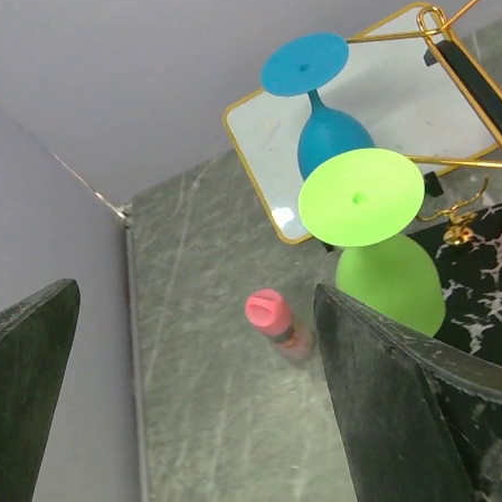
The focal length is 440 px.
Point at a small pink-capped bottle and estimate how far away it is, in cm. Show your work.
Location: (268, 311)
Endpoints: (267, 337), (292, 313)
Apparent size = sqrt((292 - 267)^2 + (337 - 313)^2) = 35 px
Actual size ≈ 3.6 cm
Depth = focal length * actual size / apparent size = 440 * 3.6 / 35 = 45.3 cm
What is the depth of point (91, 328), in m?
0.623
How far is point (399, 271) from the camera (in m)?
0.316
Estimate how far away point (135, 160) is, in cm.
76.8
